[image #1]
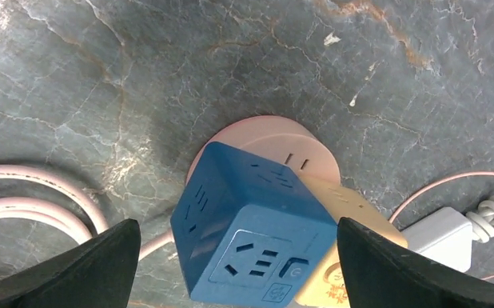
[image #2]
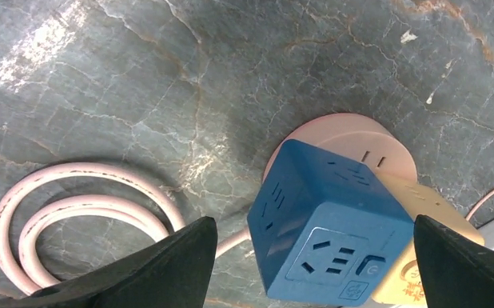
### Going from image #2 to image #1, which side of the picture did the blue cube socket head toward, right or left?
left

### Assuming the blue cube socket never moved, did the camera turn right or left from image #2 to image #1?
right

